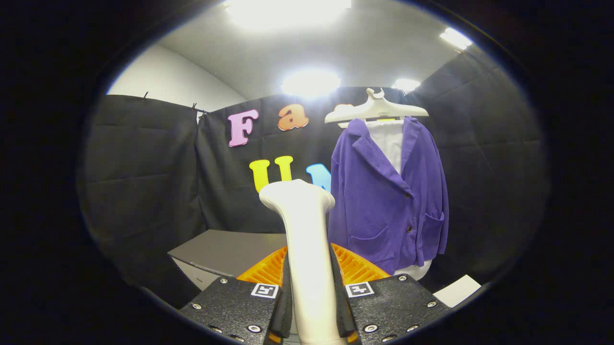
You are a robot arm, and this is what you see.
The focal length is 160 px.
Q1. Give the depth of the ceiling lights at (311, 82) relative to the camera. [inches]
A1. Its depth is about 96.6 inches.

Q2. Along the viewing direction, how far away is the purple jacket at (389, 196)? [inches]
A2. It's roughly 16.0 inches from the lens.

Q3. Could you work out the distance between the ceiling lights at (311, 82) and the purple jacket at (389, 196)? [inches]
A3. Approximately 117.1 inches.

